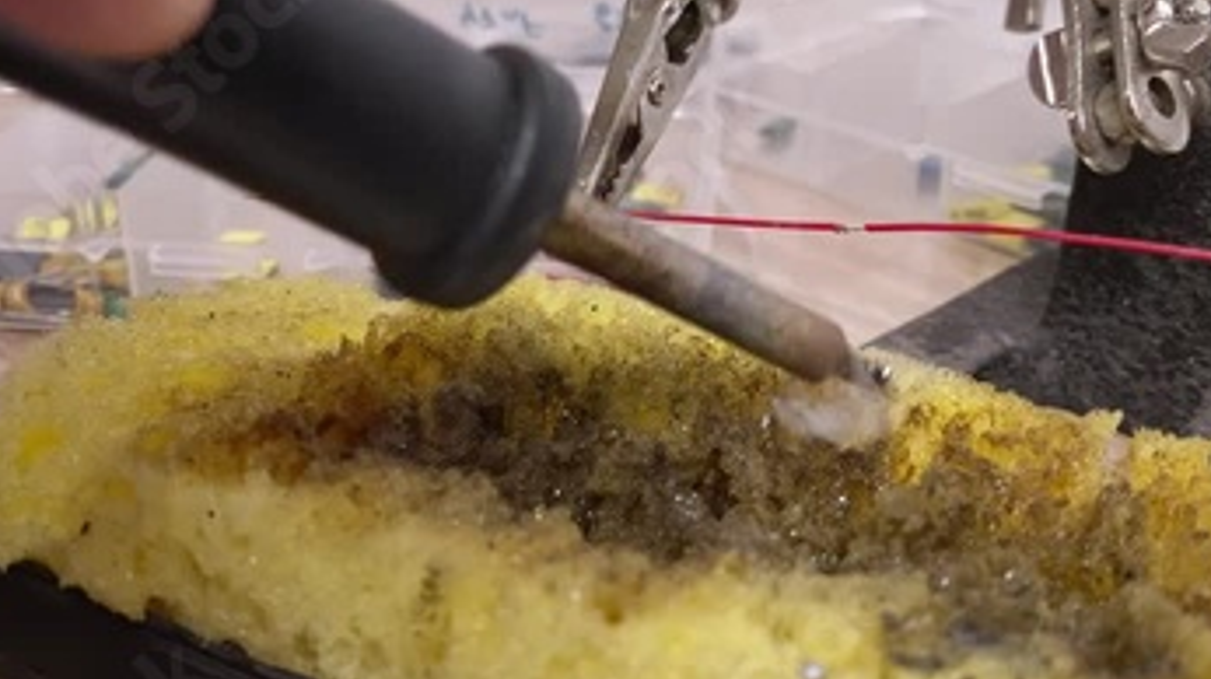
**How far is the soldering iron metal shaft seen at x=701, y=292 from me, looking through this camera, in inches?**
10 inches

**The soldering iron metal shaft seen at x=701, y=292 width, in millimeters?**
5 millimeters

